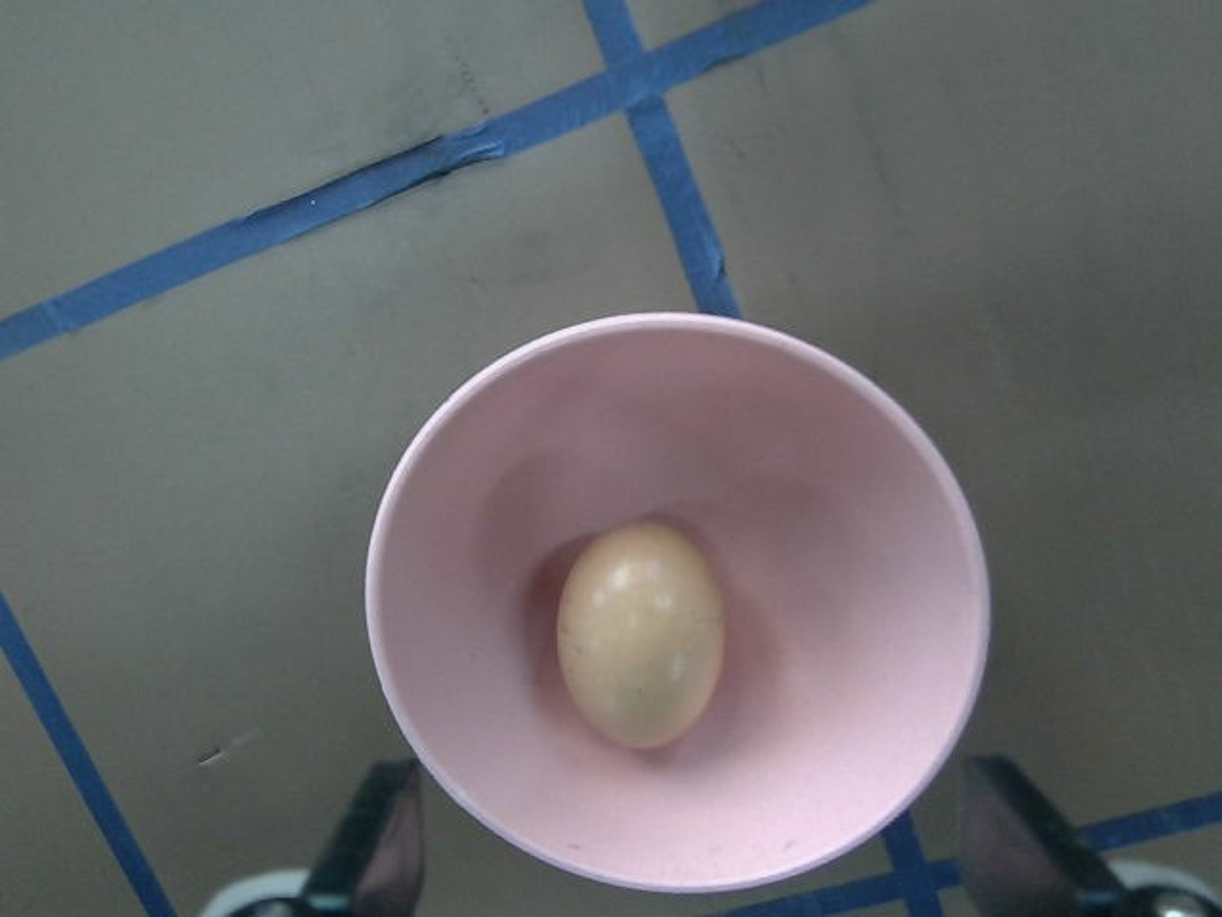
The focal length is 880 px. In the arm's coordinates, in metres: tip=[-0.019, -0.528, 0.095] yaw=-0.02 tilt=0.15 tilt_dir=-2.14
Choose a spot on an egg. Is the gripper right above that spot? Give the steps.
Egg: pixel (642, 616)
Where the gripper would land: (684, 647)
Offset right in the image ≈ -0.010 m
Offset up in the image ≈ 0.007 m
Image right, in the arm's axes = (cos(yaw), sin(yaw)) = (cos(-0.02), sin(-0.02)) = (1.000, -0.020)
Image up, in the arm's axes = (-sin(yaw), cos(yaw)) = (0.020, 1.000)
Move = offset right · image right + offset up · image up = -0.010 · (1.000, -0.020) + 0.007 · (0.020, 1.000) = (-0.010, 0.007) m
Goal = tip + move = (-0.019, -0.528) + (-0.010, 0.007) = (-0.029, -0.521) m
Distance to move = √((-0.010)² + 0.007²) = 0.012 m
Lined up (within 0.02 m)? 0.012 < 0.02, so yes
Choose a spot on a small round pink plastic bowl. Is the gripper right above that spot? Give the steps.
Small round pink plastic bowl: pixel (718, 428)
Where the gripper would land: (684, 647)
Offset right in the image ≈ 0.008 m
Offset up in the image ≈ 0.048 m
Image right, in the arm's axes = (cos(yaw), sin(yaw)) = (cos(-0.02), sin(-0.02)) = (1.000, -0.020)
Image up, in the arm's axes = (-sin(yaw), cos(yaw)) = (0.020, 1.000)
Move = offset right · image right + offset up · image up = 0.008 · (1.000, -0.020) + 0.048 · (0.020, 1.000) = (0.009, 0.048) m
Goal = tip + move = (-0.019, -0.528) + (0.009, 0.048) = (-0.010, -0.480) m
Distance to move = √(0.009² + 0.048²) = 0.049 m
Lined up (within 0.02 m)? 0.049 ≥ 0.02, so no
